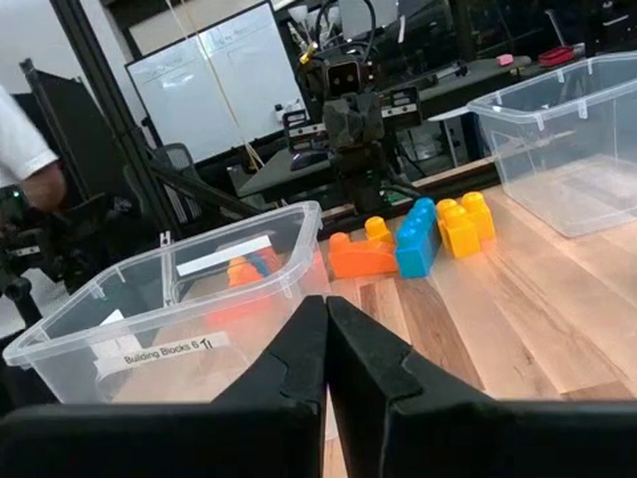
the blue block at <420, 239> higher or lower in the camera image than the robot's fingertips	higher
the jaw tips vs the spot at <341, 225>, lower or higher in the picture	lower
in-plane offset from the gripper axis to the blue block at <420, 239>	right by 0.15 m, down by 0.13 m
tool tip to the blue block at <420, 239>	0.44 m
